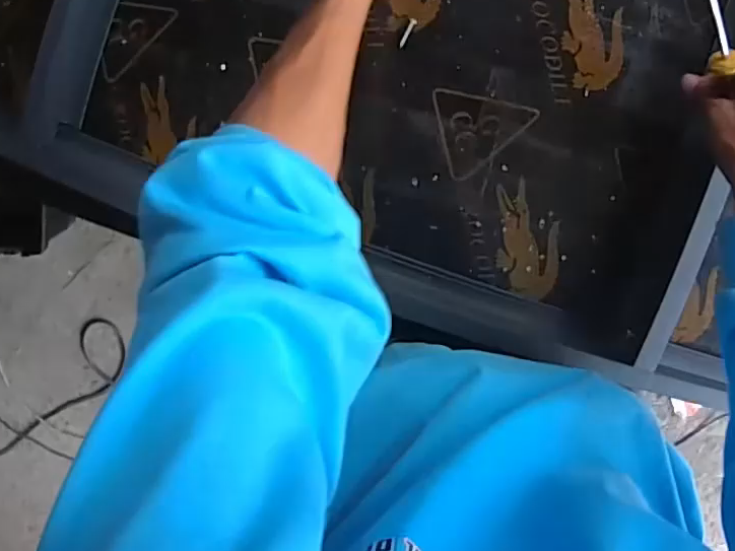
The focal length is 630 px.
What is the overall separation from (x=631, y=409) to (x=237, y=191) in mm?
339

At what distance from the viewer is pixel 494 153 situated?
0.514 meters

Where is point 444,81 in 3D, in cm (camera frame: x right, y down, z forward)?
(6.2, -16.2, 50.1)

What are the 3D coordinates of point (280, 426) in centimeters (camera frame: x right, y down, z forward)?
(-3.4, 5.7, 23.1)

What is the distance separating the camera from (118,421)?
194 millimetres

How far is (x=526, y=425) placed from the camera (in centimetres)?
36.5

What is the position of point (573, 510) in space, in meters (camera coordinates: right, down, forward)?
(0.102, 0.125, 0.296)

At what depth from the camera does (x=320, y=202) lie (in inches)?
11.26

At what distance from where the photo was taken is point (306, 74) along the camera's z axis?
1.057ft

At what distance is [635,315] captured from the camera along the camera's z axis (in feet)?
1.730

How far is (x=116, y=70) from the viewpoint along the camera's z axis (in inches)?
20.53

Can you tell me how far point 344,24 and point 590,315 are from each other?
34.2 cm

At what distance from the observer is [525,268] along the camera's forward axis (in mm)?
536

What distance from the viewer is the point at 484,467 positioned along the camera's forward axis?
313mm
